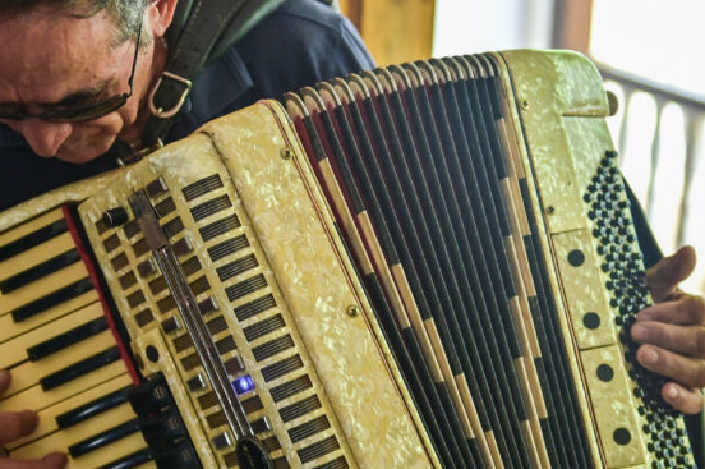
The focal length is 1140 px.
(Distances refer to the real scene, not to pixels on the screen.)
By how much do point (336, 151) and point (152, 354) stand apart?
28 cm

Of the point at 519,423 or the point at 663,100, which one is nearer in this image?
the point at 519,423

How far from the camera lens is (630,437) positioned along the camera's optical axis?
1.26 meters

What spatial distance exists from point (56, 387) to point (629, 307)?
24.8 inches

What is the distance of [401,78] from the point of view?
1208 mm

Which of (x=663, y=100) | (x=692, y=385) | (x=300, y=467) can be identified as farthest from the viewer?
(x=663, y=100)

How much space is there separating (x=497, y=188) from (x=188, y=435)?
0.41 metres

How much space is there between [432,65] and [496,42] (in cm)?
171

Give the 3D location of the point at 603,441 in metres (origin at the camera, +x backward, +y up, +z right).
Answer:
(-1.25, -0.22, 0.27)

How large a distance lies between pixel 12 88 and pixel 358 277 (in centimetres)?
45

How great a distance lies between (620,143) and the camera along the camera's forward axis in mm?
3552

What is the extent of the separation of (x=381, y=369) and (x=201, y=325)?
0.18m

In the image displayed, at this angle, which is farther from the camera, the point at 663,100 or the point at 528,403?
the point at 663,100

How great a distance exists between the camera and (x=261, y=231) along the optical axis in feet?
3.59

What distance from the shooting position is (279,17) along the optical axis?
1.61 meters

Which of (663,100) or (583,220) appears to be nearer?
(583,220)

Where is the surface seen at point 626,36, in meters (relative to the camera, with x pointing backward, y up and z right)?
(-8.41, 1.43, 1.97)

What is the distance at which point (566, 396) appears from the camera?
124cm

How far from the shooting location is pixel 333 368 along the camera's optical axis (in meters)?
1.09

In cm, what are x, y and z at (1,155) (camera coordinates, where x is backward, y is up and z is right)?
(-147, 10, -46)

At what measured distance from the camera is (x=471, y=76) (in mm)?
1234

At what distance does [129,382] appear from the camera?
1.17 metres

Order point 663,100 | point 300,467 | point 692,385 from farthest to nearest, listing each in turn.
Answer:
point 663,100
point 692,385
point 300,467
